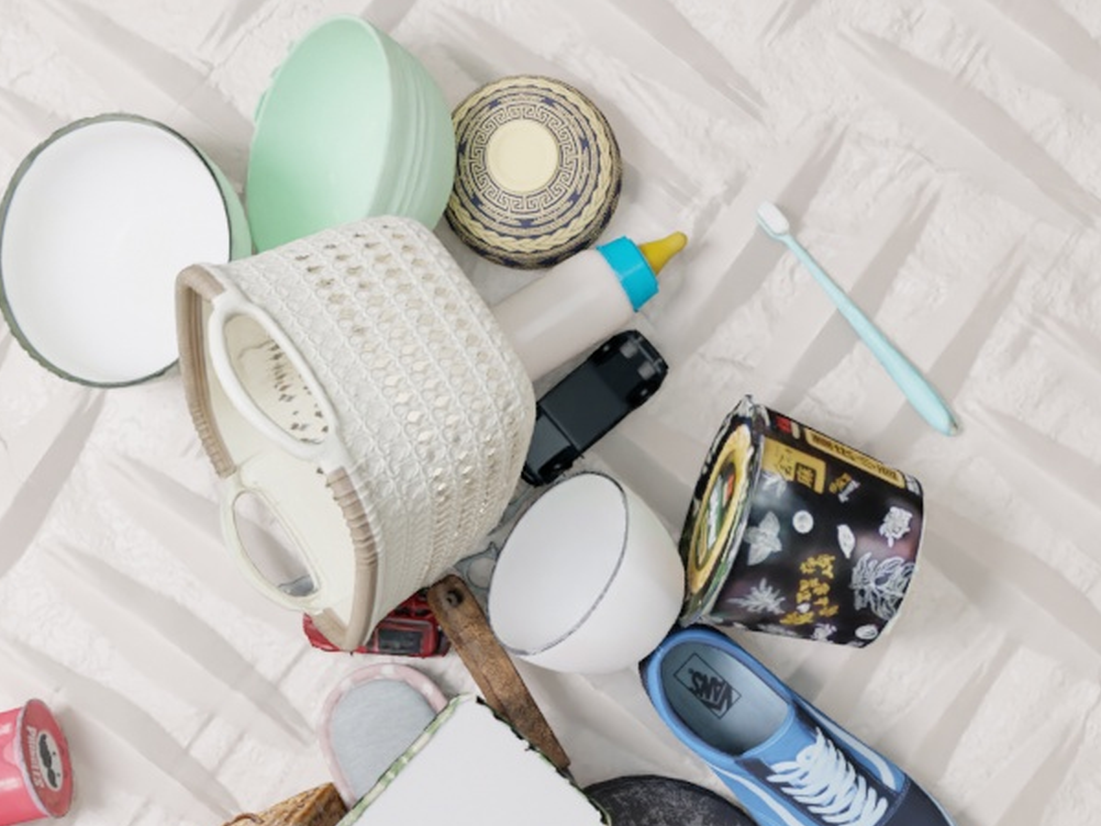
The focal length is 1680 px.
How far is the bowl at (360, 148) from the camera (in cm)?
95.5
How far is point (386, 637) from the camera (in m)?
0.987
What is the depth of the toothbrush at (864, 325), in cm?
100.3
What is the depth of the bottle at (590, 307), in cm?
98.7
